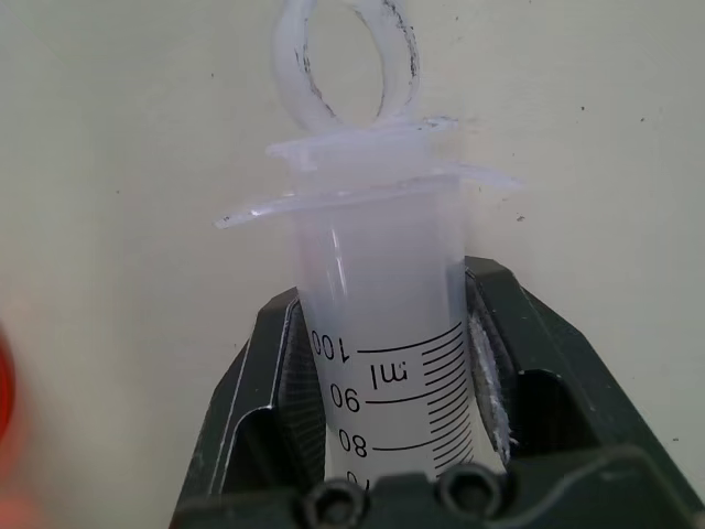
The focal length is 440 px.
What is the direct line distance between the point at (381,328) and the point at (426,433)?
A. 0.02 metres
B. 0.01 metres
Answer: A
Let me know the depth of the point at (509,349).
A. 0.09 metres
B. 0.06 metres
Answer: B
What's the z-distance of the point at (454,44) from the camera?
A. 0.03 metres
B. 0.10 metres
C. 0.06 metres
Answer: B
Would you say the point at (357,271) lies more than 0.1 metres from where the camera is?
A. Yes
B. No
Answer: B
What's the depth to the point at (364,227)?
A. 0.04 metres
B. 0.07 metres
C. 0.15 metres
Answer: B
